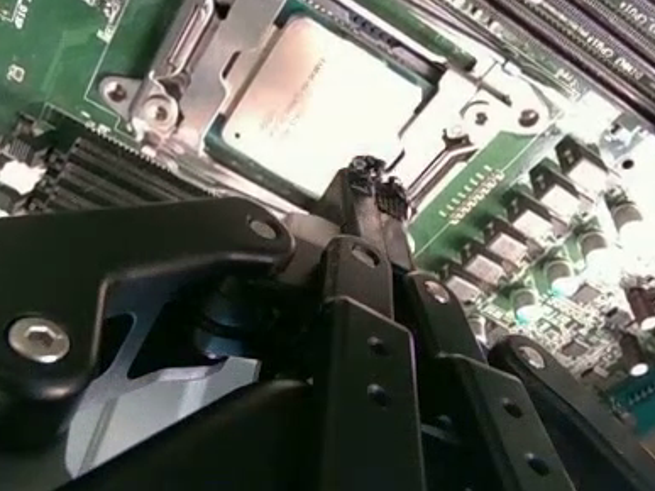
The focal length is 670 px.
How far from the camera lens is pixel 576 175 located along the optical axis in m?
0.178

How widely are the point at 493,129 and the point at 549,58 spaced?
0.022 m

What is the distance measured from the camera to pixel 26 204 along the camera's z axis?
190 millimetres

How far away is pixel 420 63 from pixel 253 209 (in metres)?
0.071

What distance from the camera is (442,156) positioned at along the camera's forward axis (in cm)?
17.9

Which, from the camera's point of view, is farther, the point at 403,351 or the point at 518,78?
the point at 518,78

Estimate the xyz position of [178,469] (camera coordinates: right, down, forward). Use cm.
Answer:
(-1.5, 2.3, 6.9)

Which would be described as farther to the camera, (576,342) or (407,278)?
(576,342)

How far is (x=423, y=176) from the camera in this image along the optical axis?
184mm

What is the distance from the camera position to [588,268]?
0.207m

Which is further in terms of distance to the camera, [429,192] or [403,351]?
[429,192]

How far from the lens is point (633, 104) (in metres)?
0.167

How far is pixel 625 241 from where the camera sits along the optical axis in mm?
189

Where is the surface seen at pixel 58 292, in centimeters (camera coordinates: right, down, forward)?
(-3.2, 0.6, 7.9)

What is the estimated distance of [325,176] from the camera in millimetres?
184

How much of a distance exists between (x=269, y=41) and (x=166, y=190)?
0.060 metres

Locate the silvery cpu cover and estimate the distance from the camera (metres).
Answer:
[217,27], 0.159 metres

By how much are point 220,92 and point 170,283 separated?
86mm
